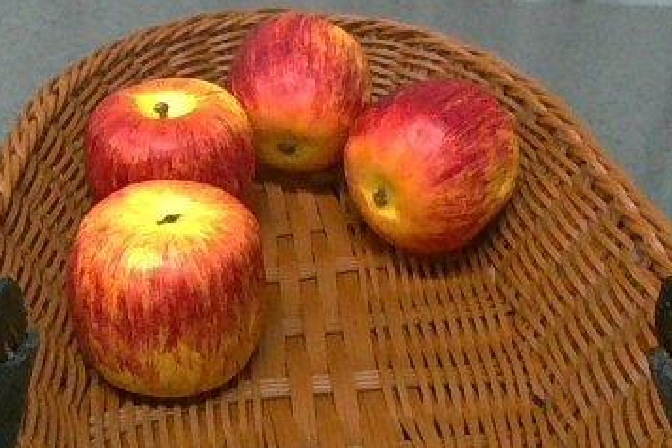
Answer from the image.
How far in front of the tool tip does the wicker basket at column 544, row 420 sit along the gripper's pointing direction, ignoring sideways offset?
9.2 cm.
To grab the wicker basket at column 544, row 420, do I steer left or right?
Right.
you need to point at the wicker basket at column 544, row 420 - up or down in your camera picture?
Down.
